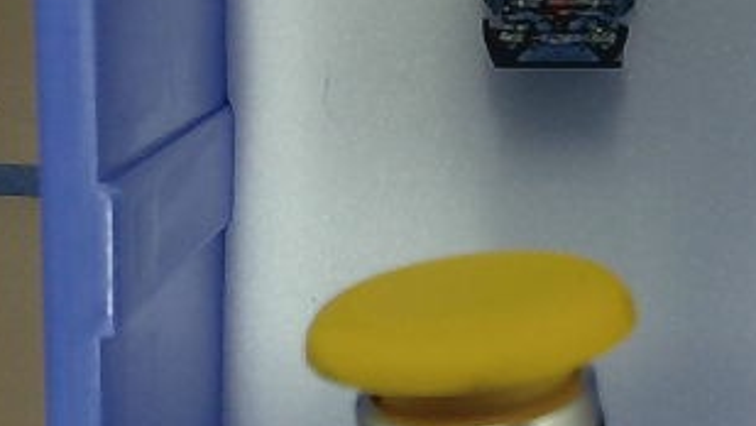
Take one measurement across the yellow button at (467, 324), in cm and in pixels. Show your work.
Real span ≈ 4.2 cm
Edge pixels: (306, 347), (633, 301)
Apparent span = √((633 − 306)² + (347 − 301)²) = 330 px
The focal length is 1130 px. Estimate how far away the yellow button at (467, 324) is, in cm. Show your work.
Distance from the camera = focal length × real span / apparent span = 1130 × 4.2 / 330 = 14.4 cm
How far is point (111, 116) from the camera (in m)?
0.21
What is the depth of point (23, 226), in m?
0.35
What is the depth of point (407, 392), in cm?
13.3
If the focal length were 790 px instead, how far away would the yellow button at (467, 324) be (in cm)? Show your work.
Distance from the camera = focal length × real span / apparent span = 790 × 4.2 / 330 = 10.1 cm
